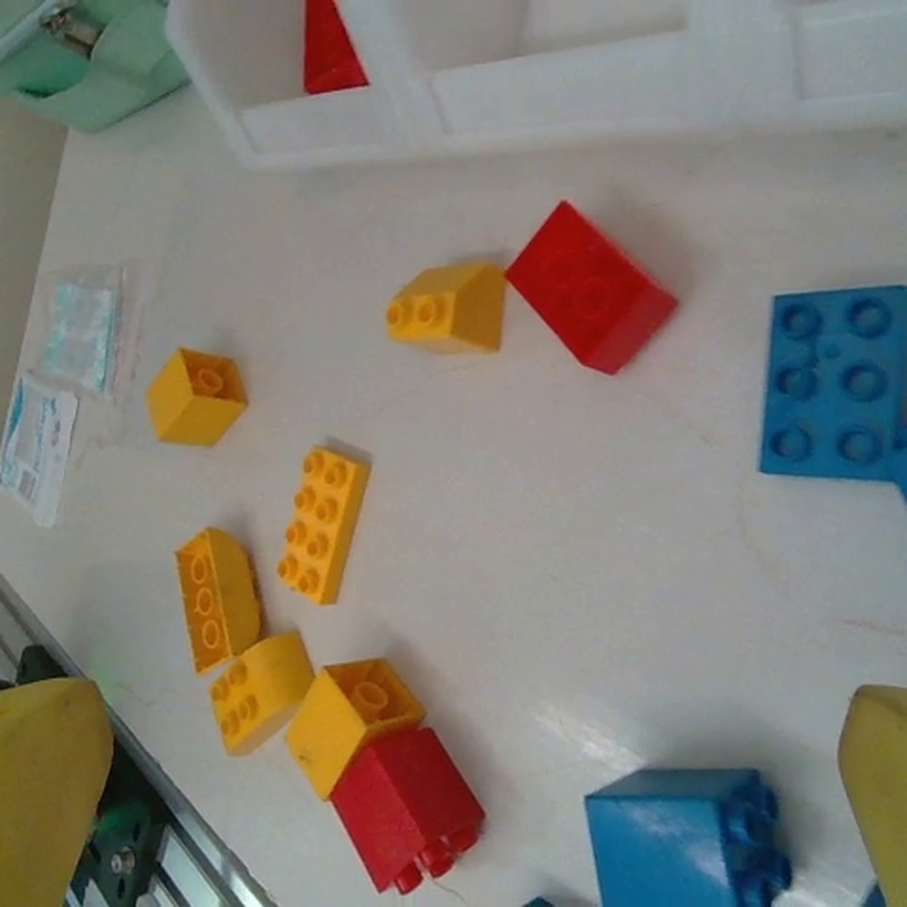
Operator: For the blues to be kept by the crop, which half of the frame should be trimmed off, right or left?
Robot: left
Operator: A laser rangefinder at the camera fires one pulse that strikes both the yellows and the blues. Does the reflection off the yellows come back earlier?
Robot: no
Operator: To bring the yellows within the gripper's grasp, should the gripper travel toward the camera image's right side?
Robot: no
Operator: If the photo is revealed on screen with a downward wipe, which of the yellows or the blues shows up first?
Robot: the blues
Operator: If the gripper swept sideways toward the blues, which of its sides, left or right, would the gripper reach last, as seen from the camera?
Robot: right
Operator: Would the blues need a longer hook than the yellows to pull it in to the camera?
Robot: no
